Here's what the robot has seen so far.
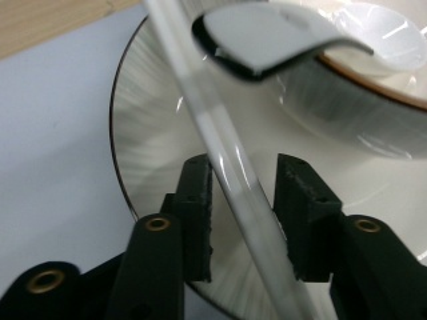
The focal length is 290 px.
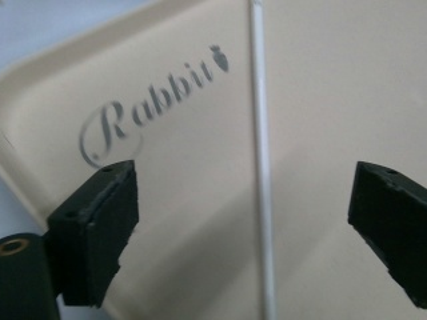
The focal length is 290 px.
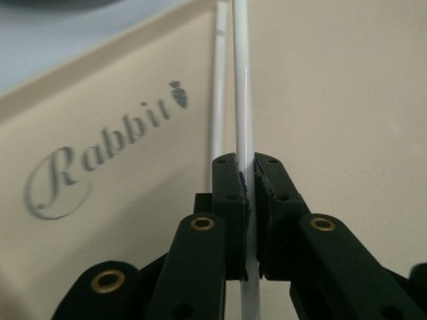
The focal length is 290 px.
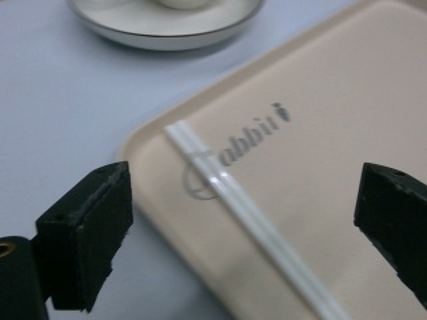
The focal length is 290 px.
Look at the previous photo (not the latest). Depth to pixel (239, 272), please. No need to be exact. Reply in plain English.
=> 0.08 metres from the camera.
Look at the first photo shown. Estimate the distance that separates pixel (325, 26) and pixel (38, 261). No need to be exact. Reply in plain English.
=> Roughly 0.14 metres.
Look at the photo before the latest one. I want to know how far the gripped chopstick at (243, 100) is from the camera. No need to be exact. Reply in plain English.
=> I'd say 0.11 metres.
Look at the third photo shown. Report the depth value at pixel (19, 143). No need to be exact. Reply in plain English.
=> 0.15 metres or so.
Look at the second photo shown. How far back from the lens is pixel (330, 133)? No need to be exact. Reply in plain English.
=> The camera is 0.17 metres from pixel (330, 133).
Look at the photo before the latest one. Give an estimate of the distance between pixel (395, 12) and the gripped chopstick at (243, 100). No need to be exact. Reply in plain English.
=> Best guess: 0.22 metres.
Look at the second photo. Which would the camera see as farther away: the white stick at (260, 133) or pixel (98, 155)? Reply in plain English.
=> My answer is the white stick at (260, 133).
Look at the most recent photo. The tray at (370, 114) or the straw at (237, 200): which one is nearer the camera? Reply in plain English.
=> Looks like the straw.
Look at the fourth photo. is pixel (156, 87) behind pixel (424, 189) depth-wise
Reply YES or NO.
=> YES
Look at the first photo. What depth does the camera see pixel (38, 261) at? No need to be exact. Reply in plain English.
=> Roughly 0.12 metres from the viewpoint.
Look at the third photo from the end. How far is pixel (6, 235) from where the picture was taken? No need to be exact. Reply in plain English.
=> Roughly 0.12 metres.
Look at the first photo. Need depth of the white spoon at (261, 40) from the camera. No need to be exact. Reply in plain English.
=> The camera is 0.05 metres from the white spoon at (261, 40).
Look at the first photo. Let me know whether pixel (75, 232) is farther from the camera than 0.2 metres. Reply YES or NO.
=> NO
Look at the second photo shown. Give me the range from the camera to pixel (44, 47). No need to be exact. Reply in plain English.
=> Roughly 0.16 metres.
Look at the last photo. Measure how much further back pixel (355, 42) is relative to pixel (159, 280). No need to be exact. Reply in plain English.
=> 0.13 metres.
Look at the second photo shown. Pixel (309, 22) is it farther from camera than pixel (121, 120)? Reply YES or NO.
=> YES
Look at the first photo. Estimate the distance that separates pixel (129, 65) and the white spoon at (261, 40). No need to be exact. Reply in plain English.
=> My estimate is 0.09 metres.
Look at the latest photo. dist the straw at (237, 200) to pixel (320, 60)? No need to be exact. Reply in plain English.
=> 0.17 metres or so.
